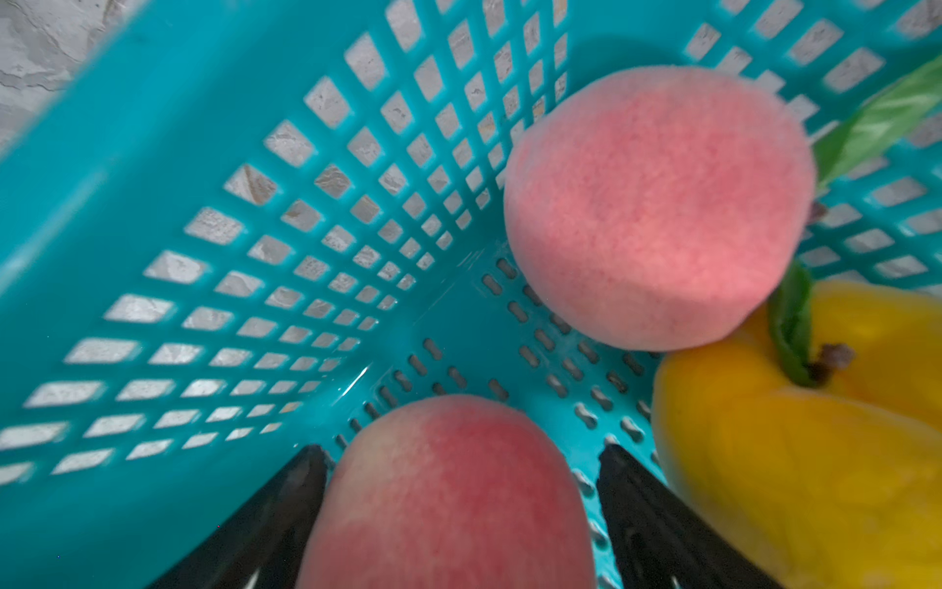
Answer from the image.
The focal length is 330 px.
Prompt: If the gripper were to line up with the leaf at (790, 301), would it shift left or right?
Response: From the hand's current position, the leaf at (790, 301) is to the right.

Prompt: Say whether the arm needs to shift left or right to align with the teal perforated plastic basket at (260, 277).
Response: To line up with the teal perforated plastic basket at (260, 277), the gripper must shift left.

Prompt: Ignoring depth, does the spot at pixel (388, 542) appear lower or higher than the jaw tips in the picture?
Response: In the picture, the spot at pixel (388, 542) appears lower than the jaw tips.

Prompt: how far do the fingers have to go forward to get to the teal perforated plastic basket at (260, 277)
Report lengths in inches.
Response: Looking down the gripper's axis, the fingertips are behind the teal perforated plastic basket at (260, 277) by 0.3 inches.

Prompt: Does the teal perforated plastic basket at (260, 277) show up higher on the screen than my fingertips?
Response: Yes.

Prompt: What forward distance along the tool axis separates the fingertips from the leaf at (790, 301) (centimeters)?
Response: Only counting the approach direction, the leaf at (790, 301) is forward of the fingertip plane by 0.6 centimeters.

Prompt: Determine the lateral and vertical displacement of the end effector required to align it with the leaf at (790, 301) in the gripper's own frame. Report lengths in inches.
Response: The in-plane displacement from the gripper axis to the leaf at (790, 301) amounts to 3.1 inches to the right and 1.9 inches up.

